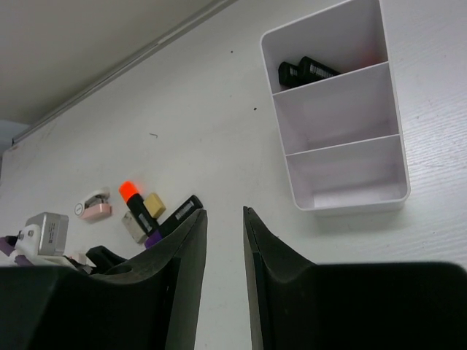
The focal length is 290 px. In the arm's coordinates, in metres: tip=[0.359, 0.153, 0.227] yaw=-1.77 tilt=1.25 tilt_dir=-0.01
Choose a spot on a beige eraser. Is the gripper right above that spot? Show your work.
Beige eraser: at (155, 205)
Where the gripper would land: (321, 244)
Error right in the picture ≈ -0.233 m
Error up in the picture ≈ 0.067 m
Picture right, in the arm's axes = (cos(yaw), sin(yaw)) = (cos(-1.77), sin(-1.77)) = (-0.198, -0.980)
Picture up, in the arm's axes = (-sin(yaw), cos(yaw)) = (0.980, -0.198)
Move = error right × picture right + error up × picture up = -0.233 × (-0.198, -0.980) + 0.067 × (0.980, -0.198) = (0.112, 0.215) m
Target = tip + move = (0.359, 0.153) + (0.112, 0.215) = (0.471, 0.368) m
Distance to move = √(0.112² + 0.215²) = 0.242 m
Lined up (within 0.02 m)? 0.242 ≥ 0.02, so no
